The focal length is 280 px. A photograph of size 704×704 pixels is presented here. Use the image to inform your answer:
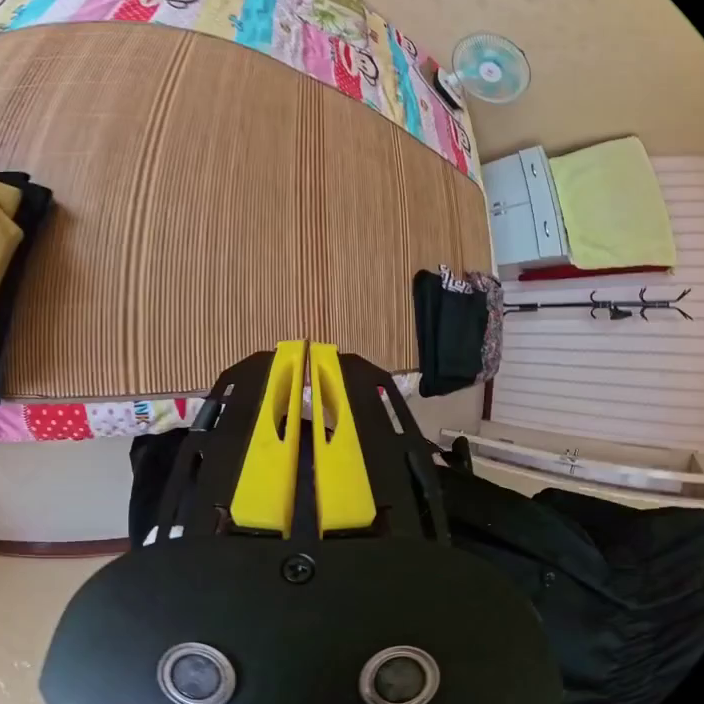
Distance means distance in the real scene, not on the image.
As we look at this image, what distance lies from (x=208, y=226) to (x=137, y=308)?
0.17 metres

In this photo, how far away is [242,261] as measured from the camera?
1.375ft

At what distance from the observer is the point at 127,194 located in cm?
28.3

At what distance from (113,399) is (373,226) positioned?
61.1cm

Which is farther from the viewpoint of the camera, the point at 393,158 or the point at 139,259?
the point at 393,158

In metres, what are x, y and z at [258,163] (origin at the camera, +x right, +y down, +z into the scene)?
(-0.157, -0.339, 0.419)

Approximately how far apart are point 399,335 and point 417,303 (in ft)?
0.35

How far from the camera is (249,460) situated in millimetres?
70

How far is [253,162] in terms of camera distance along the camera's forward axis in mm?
413

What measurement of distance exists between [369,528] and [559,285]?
2.31 m

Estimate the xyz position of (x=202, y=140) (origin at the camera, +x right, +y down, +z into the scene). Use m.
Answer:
(-0.236, -0.356, 0.345)

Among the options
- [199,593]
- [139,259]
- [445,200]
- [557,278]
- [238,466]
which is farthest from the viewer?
[557,278]

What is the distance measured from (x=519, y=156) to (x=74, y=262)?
7.472 feet

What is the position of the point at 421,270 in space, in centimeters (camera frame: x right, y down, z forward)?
(18.6, -21.1, 71.7)

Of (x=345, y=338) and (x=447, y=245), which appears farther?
(x=447, y=245)

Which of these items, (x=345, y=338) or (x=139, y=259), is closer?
(x=139, y=259)

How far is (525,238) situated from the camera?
5.130ft

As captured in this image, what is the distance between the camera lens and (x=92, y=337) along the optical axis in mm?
273

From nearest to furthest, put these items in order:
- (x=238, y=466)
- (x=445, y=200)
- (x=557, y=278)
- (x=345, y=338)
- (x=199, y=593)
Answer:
(x=199, y=593)
(x=238, y=466)
(x=345, y=338)
(x=445, y=200)
(x=557, y=278)

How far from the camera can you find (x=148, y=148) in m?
0.29

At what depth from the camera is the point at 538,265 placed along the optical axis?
166.4 centimetres

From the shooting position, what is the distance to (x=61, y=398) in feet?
0.80
